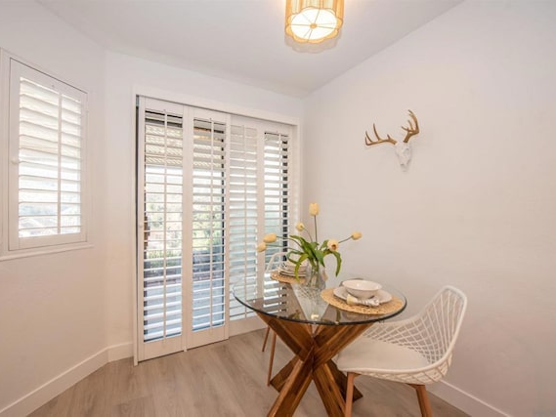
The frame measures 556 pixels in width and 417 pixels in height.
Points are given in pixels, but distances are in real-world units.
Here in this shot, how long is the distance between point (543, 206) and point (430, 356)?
0.96 meters

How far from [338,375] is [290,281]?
2.35 ft

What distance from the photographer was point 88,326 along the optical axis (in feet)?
6.05

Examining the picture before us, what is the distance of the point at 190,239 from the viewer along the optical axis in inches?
86.3

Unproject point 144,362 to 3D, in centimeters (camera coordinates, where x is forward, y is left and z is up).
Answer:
(199, 109, -125)

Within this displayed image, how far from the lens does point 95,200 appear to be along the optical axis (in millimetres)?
1867

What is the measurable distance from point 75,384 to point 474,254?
9.14 feet

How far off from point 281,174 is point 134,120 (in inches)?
58.1

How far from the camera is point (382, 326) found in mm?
1620

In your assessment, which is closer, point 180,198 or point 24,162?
point 24,162

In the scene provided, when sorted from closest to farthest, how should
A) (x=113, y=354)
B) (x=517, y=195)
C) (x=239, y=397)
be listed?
(x=517, y=195) < (x=239, y=397) < (x=113, y=354)

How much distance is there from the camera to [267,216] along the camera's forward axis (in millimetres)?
2675

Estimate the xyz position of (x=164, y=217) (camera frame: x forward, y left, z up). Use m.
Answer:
(2.08, 0.96, -0.07)

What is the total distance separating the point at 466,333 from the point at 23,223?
2792mm

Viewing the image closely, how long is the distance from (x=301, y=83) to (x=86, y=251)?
8.00 feet

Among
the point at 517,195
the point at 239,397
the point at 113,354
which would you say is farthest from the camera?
the point at 113,354

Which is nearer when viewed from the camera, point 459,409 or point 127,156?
point 459,409

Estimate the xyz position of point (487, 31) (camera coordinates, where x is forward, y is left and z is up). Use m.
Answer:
(1.50, -1.20, 1.02)

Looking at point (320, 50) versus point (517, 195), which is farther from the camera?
point (320, 50)

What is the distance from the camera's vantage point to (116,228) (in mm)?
1994

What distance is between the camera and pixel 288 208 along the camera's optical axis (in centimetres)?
284

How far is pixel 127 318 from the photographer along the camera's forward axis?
6.71 feet

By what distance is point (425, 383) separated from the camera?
1181 millimetres
